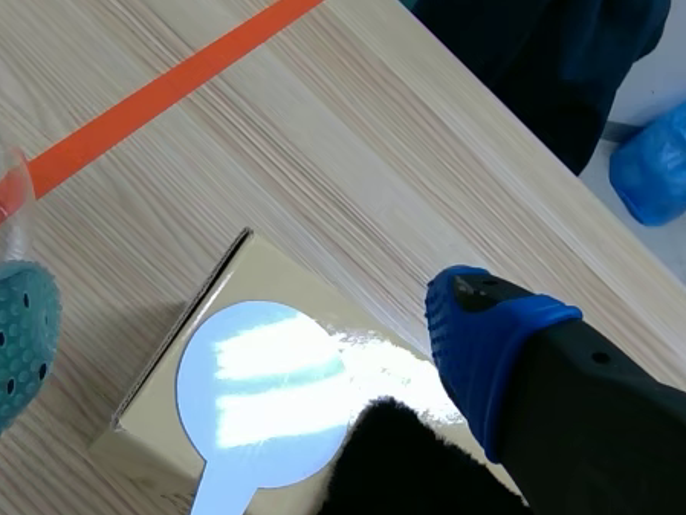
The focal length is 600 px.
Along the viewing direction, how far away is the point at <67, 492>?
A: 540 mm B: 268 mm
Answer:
B
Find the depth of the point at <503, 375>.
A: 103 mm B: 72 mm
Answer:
A
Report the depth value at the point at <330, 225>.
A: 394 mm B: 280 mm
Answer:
A
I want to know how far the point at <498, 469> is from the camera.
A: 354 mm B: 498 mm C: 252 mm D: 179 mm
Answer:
C
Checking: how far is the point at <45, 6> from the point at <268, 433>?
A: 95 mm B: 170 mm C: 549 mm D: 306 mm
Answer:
D
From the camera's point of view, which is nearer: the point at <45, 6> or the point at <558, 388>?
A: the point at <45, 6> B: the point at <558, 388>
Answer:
B
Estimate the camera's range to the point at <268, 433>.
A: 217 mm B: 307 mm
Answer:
A
